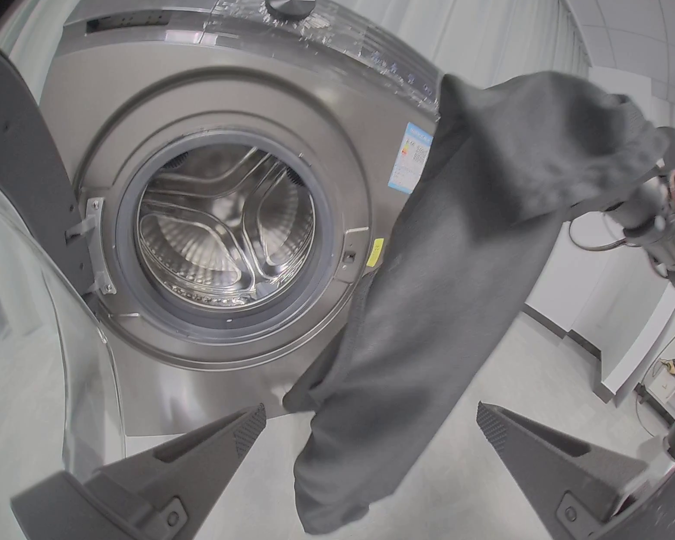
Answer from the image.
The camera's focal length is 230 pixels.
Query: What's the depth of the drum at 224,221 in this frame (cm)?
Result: 55 centimetres.
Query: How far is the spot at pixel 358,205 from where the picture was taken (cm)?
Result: 36 centimetres.
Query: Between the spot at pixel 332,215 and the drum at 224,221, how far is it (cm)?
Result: 35 centimetres.
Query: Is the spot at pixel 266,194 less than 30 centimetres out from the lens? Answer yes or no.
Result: No.
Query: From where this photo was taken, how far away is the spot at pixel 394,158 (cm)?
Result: 34 centimetres.
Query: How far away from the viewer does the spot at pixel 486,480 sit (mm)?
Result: 387 millimetres.
